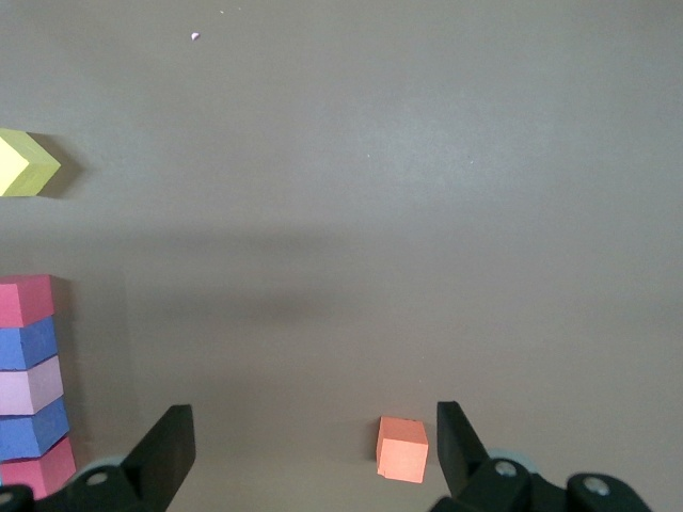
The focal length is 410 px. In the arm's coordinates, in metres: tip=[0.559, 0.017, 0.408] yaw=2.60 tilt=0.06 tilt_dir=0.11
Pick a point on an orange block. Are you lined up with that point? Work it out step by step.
Orange block: pixel (401, 442)
Going straight down, the gripper lands at: (348, 255)
Error right in the image ≈ 0.072 m
Error up in the image ≈ -0.246 m
Image right, in the arm's axes = (cos(yaw), sin(yaw)) = (cos(2.60), sin(2.60)) = (-0.857, 0.516)
Image up, in the arm's axes = (-sin(yaw), cos(yaw)) = (-0.516, -0.857)
Move = error right × image right + error up × image up = 0.072 × (-0.857, 0.516) + (-0.246) × (-0.516, -0.857) = (0.065, 0.248) m
New position = tip + move = (0.559, 0.017) + (0.065, 0.248) = (0.624, 0.265) m
Distance to move = √(0.065² + 0.248²) = 0.256 m
Lined up (within 0.02 m)? 0.256 ≥ 0.02, so no
